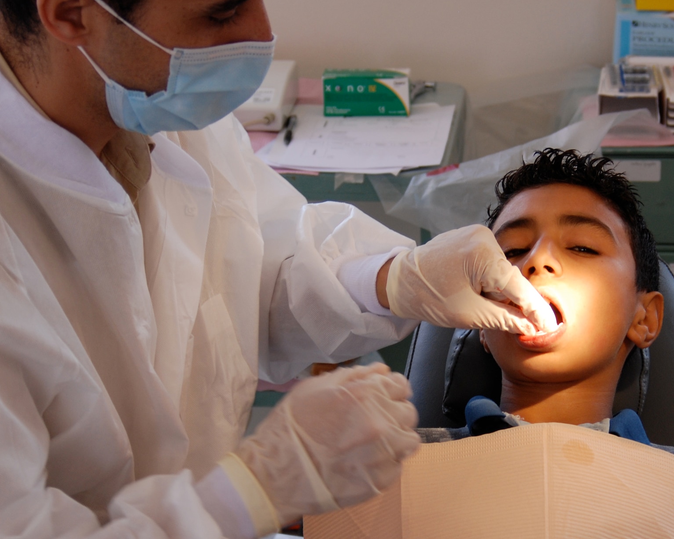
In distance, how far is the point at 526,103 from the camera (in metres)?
2.77

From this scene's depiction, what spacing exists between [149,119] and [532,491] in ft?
2.35

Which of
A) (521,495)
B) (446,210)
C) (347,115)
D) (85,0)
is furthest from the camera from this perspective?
(347,115)

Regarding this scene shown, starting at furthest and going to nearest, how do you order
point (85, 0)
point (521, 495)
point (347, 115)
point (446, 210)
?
point (347, 115) > point (446, 210) > point (521, 495) > point (85, 0)

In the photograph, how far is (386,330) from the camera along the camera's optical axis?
4.50 feet

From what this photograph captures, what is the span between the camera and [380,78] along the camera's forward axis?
2484mm

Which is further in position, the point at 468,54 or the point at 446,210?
the point at 468,54

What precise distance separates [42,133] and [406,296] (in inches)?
24.1

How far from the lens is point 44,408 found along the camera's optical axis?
0.92 meters

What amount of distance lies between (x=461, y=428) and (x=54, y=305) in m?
0.72

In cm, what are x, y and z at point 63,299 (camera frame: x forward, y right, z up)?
(102, -35, -4)

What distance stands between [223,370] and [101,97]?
0.45 meters

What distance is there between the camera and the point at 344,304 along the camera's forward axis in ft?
4.37

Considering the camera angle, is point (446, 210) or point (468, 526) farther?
point (446, 210)

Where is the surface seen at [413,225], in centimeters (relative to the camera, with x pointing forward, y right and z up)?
(238, 23, 13)

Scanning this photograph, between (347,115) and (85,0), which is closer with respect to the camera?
(85,0)

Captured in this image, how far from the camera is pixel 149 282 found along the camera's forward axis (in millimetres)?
1156

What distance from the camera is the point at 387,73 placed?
2506 millimetres

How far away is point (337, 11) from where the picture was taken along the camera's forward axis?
9.12 ft

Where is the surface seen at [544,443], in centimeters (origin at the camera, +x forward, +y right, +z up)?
(111, 29, -25)

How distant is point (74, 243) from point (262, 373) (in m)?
0.61

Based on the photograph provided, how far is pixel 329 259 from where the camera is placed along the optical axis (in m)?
1.43

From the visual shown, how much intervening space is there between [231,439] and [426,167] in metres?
1.13
